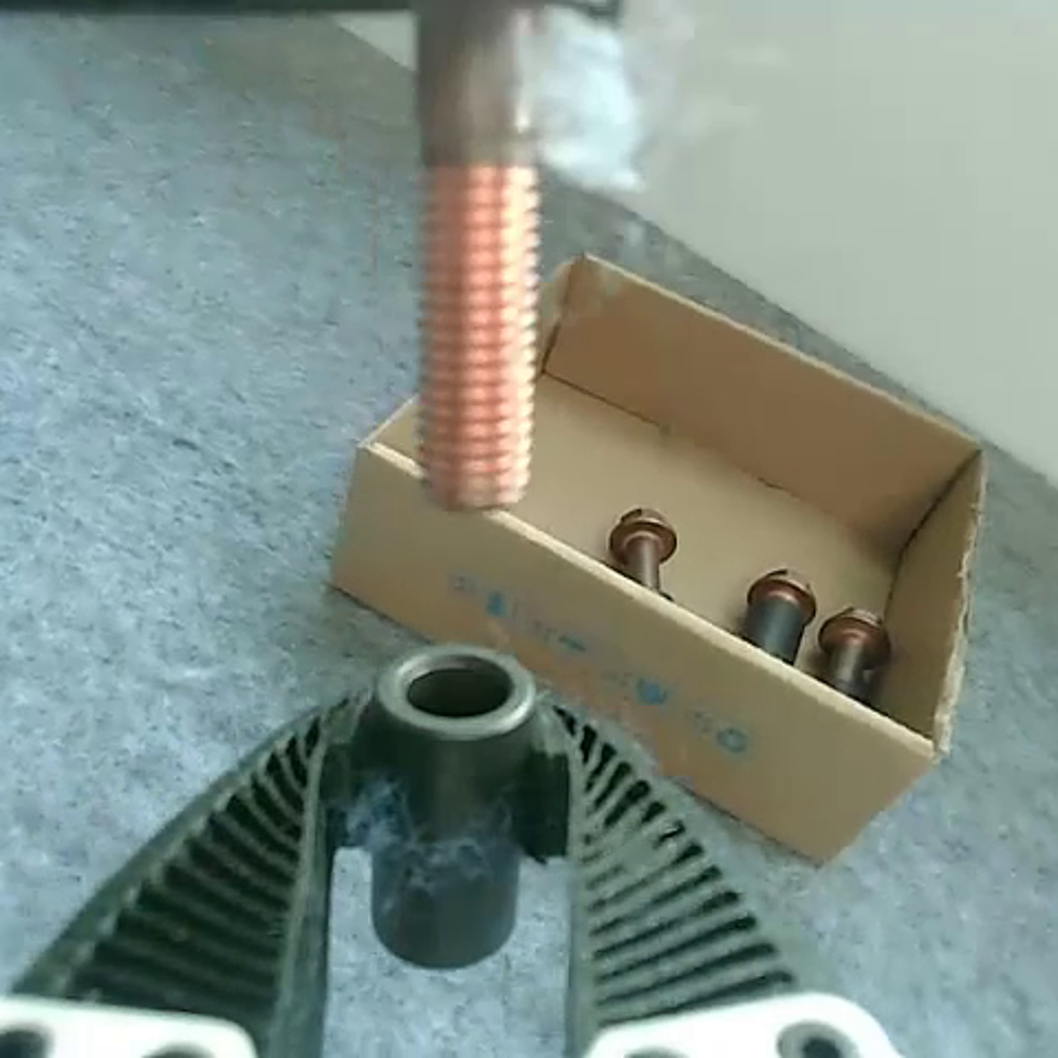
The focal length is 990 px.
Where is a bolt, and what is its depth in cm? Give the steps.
Position in the image: (779, 616)
Endpoints: (747, 598), (808, 625)
Apparent size = √((808 - 747)² + (625 - 598)²) = 67 px
Physical size ≈ 1.9 cm
Depth = focal length × physical size / apparent size = 990 × 1.9 / 67 = 28.1 cm
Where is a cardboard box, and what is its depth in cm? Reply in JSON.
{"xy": [774, 457], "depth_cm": 34.6}
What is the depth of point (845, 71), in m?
0.420
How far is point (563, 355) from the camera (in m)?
0.368
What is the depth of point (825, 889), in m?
0.251
